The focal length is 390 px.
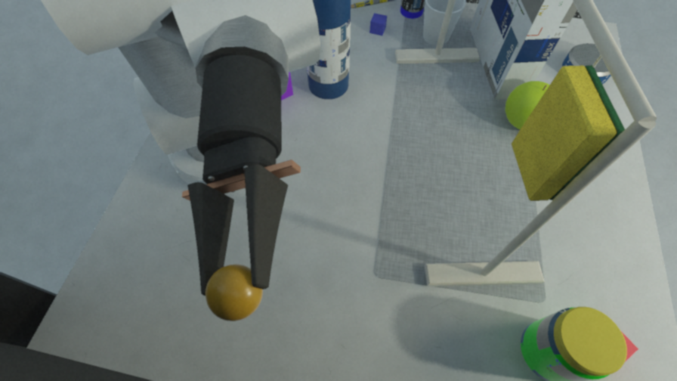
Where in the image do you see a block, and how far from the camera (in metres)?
[378, 24], 0.773 metres

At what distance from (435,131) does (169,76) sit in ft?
1.420

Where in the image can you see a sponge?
(565, 131)

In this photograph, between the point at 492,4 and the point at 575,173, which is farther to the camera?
the point at 492,4

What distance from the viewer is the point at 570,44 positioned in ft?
2.551

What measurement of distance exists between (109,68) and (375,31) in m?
1.430

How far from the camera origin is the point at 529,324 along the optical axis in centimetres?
50.7

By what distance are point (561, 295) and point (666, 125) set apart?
146.5 centimetres

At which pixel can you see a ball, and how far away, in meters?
(233,293), 0.260 meters

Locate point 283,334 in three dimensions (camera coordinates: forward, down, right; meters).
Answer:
(0.509, 0.190, -0.072)

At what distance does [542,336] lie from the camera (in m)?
0.443

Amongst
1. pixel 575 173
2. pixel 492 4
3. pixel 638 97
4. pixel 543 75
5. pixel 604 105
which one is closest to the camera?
pixel 638 97

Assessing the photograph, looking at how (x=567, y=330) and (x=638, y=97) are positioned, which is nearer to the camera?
(x=638, y=97)

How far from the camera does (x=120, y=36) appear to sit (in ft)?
1.093

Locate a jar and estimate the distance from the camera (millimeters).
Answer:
(573, 345), 406 millimeters

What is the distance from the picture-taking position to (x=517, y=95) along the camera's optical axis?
0.626m

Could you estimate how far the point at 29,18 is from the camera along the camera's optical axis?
1863mm

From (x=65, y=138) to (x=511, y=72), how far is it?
160.9cm

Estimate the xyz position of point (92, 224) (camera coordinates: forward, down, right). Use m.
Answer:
(1.329, 0.116, -0.847)

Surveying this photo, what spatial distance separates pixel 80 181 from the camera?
141.3cm

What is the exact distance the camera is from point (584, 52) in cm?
71.7
